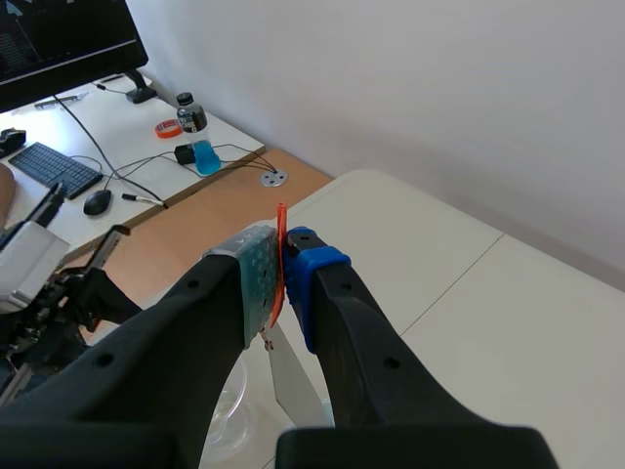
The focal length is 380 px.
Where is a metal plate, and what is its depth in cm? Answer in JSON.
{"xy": [270, 180], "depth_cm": 104.9}
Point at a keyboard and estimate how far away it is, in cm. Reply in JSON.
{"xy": [49, 166], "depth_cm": 117.6}
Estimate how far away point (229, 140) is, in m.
1.206
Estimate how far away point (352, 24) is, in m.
0.702
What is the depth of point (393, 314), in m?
0.466
